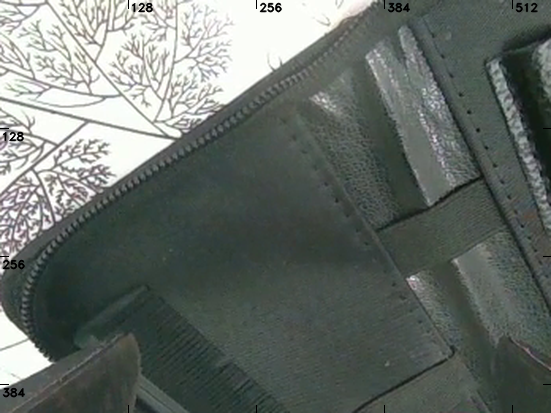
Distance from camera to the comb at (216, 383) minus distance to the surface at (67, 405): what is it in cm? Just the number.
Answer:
5.8
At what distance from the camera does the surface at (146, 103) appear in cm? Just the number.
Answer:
15.0
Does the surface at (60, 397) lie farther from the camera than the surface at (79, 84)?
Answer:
nope
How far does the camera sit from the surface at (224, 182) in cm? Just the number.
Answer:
15.0
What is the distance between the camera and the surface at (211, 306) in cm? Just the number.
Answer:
15.9
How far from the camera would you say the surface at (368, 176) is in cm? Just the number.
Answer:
15.7
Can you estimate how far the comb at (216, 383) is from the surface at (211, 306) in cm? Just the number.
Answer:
2.4
